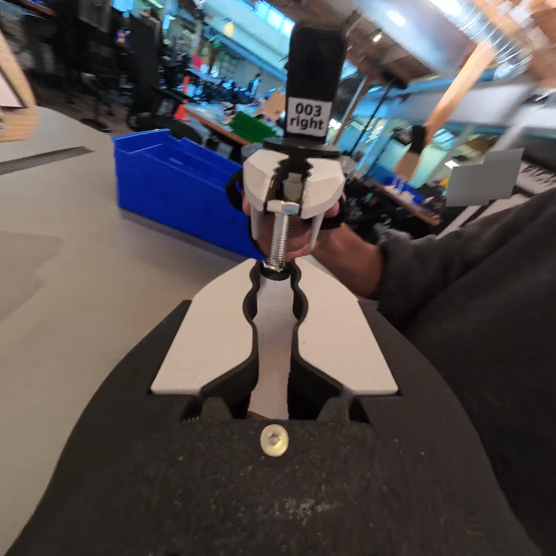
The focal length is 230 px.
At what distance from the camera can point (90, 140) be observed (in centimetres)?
52.5

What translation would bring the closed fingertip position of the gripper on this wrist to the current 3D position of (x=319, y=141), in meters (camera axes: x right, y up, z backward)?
(0.043, 0.127, -0.091)

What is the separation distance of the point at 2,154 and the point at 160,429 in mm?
540

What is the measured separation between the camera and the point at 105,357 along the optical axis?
0.681 ft

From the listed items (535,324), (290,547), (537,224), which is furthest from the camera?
(537,224)

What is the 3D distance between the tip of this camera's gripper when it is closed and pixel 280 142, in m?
0.127

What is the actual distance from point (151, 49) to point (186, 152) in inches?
80.80

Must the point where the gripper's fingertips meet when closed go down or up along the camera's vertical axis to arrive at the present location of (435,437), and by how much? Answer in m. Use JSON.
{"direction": "down", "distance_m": 0.046}

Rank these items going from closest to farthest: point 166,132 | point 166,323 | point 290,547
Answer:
1. point 290,547
2. point 166,323
3. point 166,132

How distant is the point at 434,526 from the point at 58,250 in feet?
1.214

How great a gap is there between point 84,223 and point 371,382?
1.326 ft

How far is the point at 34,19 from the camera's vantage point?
227.2 centimetres

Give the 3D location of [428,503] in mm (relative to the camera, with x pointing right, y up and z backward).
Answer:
(26, -39, -41)

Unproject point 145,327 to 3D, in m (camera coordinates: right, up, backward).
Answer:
(-0.140, -0.052, -0.246)

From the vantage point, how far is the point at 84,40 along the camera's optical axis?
2354mm

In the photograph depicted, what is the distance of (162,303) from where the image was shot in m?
0.279

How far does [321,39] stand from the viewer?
175 mm

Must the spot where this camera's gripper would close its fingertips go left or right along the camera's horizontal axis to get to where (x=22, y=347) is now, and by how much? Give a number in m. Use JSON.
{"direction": "left", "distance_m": 0.203}

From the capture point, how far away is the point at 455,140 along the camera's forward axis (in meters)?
4.468

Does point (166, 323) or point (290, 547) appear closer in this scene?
point (290, 547)

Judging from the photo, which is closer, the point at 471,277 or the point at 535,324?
the point at 535,324

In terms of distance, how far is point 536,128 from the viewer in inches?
131.08

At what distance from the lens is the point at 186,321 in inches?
3.28

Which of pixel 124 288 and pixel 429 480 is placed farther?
pixel 124 288

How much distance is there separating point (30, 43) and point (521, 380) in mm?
4358

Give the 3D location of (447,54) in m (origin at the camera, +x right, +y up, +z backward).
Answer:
(2.336, 3.084, -3.220)

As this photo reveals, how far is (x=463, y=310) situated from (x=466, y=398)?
0.116 metres
